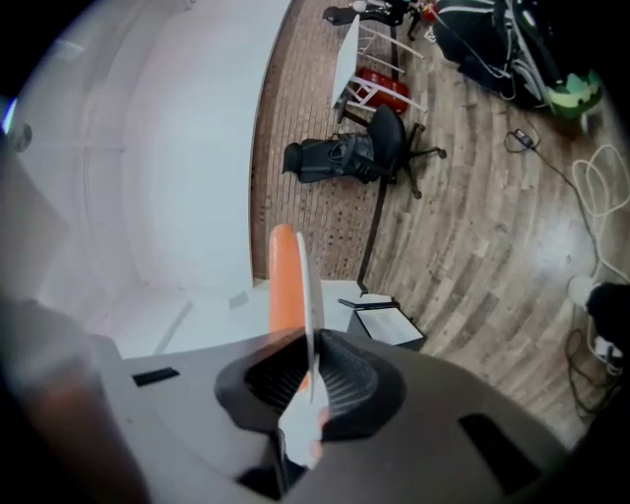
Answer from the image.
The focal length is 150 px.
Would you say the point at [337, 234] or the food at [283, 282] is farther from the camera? The point at [337, 234]
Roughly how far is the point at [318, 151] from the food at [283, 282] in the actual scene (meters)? Roughly 1.412m
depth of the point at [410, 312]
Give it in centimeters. Roughly 111.0cm
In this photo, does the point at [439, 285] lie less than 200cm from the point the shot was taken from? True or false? True
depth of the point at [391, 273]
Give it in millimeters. Roughly 1431mm
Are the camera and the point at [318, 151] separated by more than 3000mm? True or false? False
